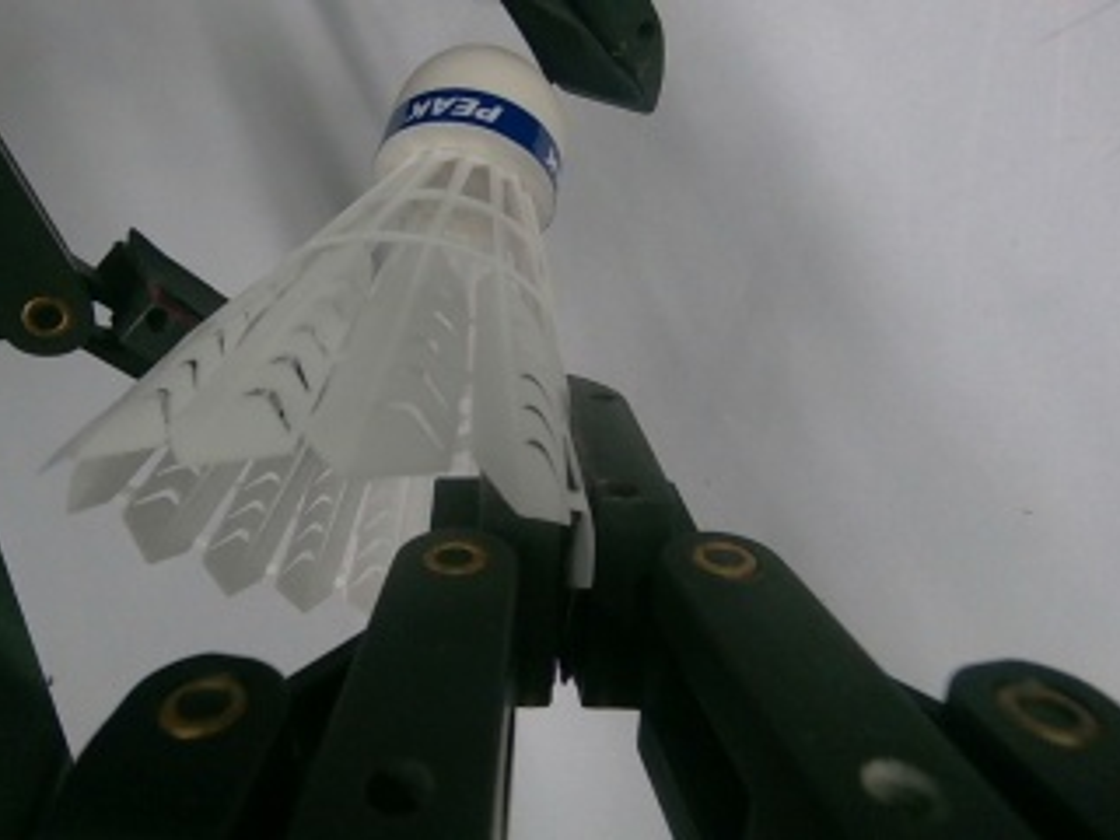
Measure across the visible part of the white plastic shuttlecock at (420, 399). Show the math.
Physical size ≈ 3.7 cm
Edges: (278, 266), (549, 519)
Size in pixels = √((549 - 278)² + (519 - 266)²) = 371 px
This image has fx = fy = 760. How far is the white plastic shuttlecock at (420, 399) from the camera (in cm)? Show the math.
Distance = focal length · physical size / size in pixels = 760 · 3.7 / 371 = 7.6 cm
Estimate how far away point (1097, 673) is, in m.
0.15
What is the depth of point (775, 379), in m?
0.17
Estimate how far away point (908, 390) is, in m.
0.17
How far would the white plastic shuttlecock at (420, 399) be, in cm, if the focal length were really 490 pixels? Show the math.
Distance = focal length · physical size / size in pixels = 490 · 3.7 / 371 = 4.9 cm
